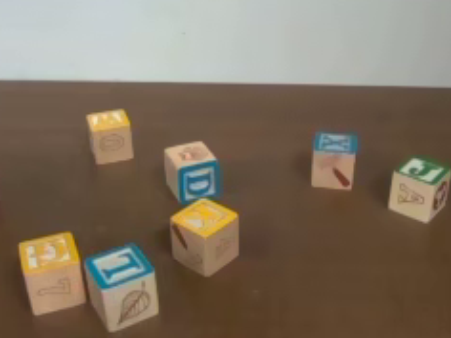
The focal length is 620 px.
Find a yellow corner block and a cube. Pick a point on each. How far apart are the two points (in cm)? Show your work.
Yellow corner block: pixel (48, 251), depth ≈ 34.6 cm
Cube: pixel (121, 279), depth ≈ 32.6 cm
Gap across the image ≈ 4.6 cm
Depth gap = 34.6 - 32.6 = 2.0 cm
Distance = √(gap across the image² + depth gap²) = √(4.6² + 2.0²) = 5.0 cm
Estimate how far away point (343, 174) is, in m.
0.453
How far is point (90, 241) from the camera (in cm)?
40.3
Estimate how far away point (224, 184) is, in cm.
46.3
